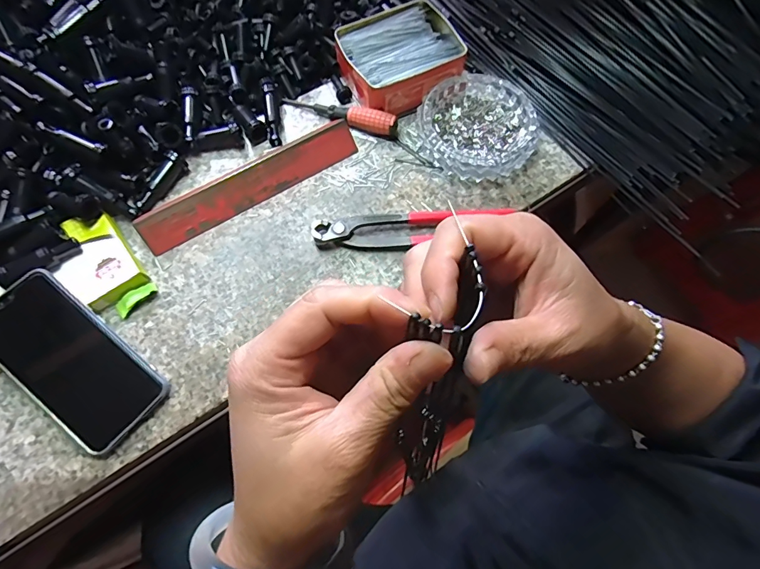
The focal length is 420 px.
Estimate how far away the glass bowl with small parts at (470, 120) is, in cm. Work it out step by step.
Endpoints: (416, 126), (539, 126)
Physical span ≈ 12.9 cm
Span in the image = 539 - 416 = 123 px
Distance from the camera = focal length * physical span / span in the image = 420 * 12.9 / 123 = 44.0 cm
